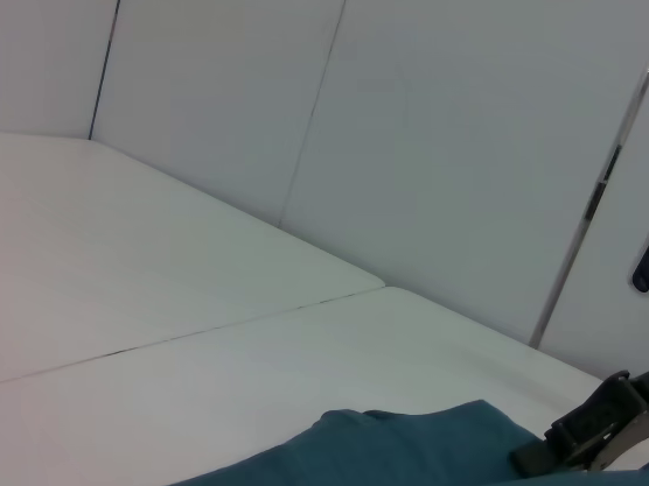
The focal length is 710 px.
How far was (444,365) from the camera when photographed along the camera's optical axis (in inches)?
27.00

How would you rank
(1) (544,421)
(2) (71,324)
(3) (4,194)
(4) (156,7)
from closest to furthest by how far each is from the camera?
(2) (71,324) → (1) (544,421) → (3) (4,194) → (4) (156,7)

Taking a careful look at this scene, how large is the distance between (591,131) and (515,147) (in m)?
0.081

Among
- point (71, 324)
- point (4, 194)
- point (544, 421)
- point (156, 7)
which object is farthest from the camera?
point (156, 7)

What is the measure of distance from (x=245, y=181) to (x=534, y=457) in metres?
0.635

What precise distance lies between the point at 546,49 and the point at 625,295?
28.0 cm

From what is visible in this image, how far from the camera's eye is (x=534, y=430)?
60.4 cm

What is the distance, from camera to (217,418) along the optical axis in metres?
0.465

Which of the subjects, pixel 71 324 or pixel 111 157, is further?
pixel 111 157

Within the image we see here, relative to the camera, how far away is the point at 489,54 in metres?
0.822

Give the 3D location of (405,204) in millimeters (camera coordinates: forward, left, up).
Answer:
(892, -101, 48)

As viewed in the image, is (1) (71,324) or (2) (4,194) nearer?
(1) (71,324)

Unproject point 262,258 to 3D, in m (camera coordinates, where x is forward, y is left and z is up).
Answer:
(0.837, 0.074, -0.018)

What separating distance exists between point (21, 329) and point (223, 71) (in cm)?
60.4

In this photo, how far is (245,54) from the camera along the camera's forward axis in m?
0.994

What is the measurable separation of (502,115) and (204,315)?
0.422 meters

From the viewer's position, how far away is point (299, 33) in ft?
3.106

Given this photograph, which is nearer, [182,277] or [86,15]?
[182,277]

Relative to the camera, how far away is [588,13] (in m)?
0.766

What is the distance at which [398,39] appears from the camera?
87.6 centimetres

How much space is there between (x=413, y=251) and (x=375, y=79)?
0.725ft

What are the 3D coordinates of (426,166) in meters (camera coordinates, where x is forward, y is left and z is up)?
(0.873, -0.125, 0.094)

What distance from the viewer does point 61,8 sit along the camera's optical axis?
3.383 ft
